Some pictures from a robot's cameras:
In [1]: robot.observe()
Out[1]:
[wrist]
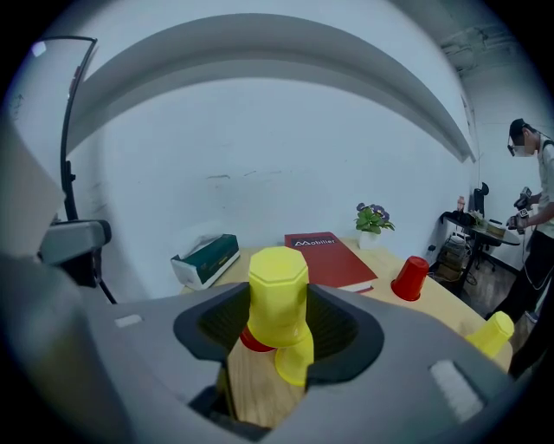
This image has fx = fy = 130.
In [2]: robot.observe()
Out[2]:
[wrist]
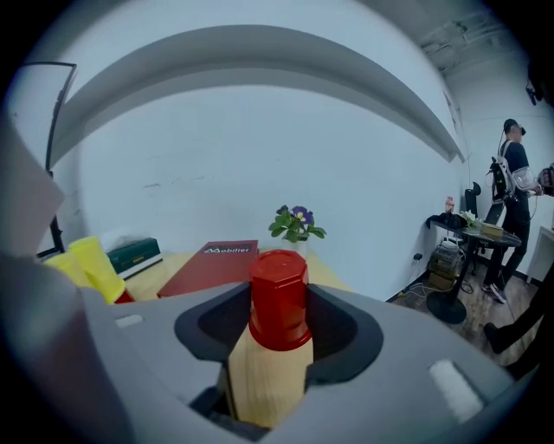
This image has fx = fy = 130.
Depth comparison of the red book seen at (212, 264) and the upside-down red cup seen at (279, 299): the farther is the red book.
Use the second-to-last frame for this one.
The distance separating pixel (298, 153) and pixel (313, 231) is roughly 0.286 m.
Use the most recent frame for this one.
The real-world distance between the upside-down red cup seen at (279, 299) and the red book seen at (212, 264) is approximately 0.235 m.
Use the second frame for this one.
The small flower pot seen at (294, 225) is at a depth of 0.290 m.
